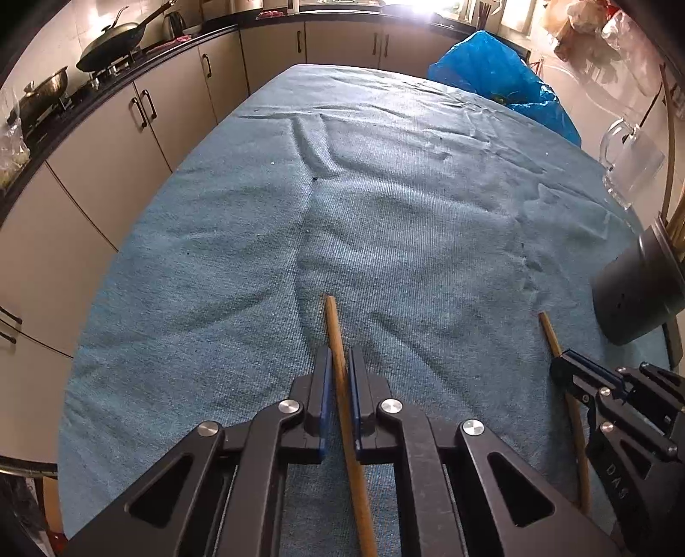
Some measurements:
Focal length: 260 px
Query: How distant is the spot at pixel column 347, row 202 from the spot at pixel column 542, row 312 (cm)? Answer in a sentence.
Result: The direct distance between the spot at pixel column 542, row 312 and the spot at pixel column 347, row 202 works out to 16.0 cm.
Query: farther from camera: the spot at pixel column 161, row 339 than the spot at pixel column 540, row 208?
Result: no
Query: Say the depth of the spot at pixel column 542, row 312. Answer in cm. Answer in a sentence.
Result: The camera's distance to the spot at pixel column 542, row 312 comes out to 14.4 cm.
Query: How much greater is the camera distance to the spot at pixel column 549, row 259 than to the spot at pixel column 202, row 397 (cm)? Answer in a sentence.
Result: Seen from the camera, the spot at pixel column 549, row 259 lies further off than the spot at pixel column 202, row 397 by about 5.2 cm.
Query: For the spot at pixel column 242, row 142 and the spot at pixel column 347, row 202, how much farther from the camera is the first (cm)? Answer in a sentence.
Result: The depth gap between the spot at pixel column 347, row 202 and the farther spot at pixel column 242, row 142 is 3.5 cm.
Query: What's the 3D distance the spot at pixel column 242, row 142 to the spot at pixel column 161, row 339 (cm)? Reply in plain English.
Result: Straight-line distance, the spot at pixel column 242, row 142 to the spot at pixel column 161, row 339: 18.9 cm.
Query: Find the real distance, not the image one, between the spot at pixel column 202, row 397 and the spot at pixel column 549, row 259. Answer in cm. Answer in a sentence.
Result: The straight-line distance between the spot at pixel column 202, row 397 and the spot at pixel column 549, row 259 is 26.2 cm.
